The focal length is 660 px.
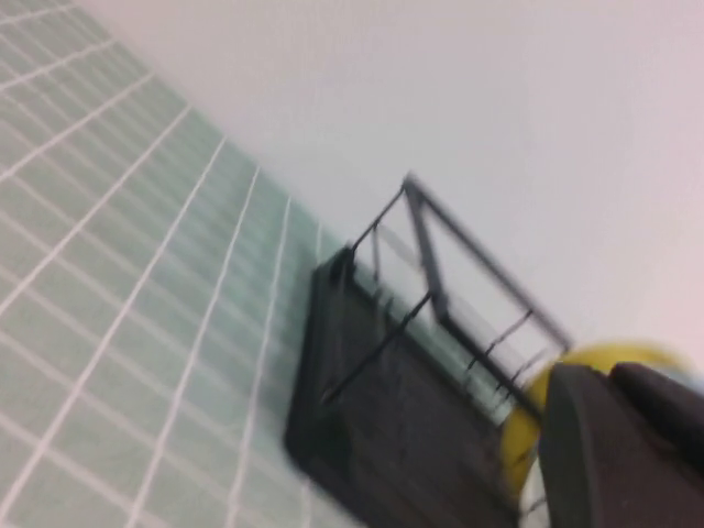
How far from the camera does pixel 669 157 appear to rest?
693mm

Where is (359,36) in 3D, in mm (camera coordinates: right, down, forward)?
(14, -234, 663)

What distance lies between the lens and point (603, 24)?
2.116ft

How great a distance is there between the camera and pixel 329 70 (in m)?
0.68

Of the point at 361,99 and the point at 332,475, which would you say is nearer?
the point at 332,475

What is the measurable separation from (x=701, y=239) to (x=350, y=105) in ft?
1.33

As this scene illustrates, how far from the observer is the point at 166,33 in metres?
0.67

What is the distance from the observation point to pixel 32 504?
0.861 feet

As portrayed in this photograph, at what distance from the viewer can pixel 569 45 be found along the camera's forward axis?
65.5cm

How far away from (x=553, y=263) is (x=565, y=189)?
8.5cm

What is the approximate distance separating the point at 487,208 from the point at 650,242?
0.593 feet

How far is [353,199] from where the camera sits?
28.76 inches

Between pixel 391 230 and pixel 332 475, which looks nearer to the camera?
pixel 332 475

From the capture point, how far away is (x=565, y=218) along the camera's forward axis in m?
0.72

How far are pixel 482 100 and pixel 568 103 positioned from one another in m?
0.09

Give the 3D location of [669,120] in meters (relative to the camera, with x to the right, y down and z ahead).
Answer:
(0.327, -0.154, 0.678)

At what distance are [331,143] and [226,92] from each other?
0.395ft

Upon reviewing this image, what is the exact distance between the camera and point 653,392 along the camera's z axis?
0.10 m

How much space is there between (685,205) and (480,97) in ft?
0.82

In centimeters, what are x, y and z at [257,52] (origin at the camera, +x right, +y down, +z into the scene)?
(-8.7, -22.2, 67.5)

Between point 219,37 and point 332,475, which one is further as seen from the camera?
point 219,37
